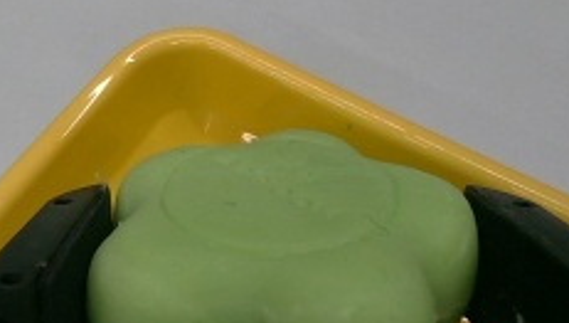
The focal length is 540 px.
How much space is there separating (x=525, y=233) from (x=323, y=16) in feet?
0.392

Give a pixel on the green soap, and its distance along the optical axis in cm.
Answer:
(277,287), 6.5 cm

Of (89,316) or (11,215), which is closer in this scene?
(89,316)

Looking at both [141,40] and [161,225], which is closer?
[161,225]

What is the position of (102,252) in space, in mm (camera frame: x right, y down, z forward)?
(-26, 13, 73)

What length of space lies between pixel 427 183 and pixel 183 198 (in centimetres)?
3.9

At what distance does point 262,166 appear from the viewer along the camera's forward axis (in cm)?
8.5

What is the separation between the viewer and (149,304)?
6.6 centimetres

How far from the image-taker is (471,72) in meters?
0.171

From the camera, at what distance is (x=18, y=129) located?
0.509 feet

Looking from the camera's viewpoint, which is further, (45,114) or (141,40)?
(45,114)

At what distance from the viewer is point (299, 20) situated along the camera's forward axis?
0.181m

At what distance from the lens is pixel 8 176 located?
0.107m

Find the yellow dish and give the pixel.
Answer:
(35, 203)

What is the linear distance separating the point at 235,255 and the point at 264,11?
12.9 cm

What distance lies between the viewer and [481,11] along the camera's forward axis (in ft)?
0.607

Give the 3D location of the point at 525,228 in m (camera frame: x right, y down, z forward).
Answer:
(0.035, 0.010, 0.081)

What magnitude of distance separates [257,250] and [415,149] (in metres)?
0.056

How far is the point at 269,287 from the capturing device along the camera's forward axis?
0.215 ft
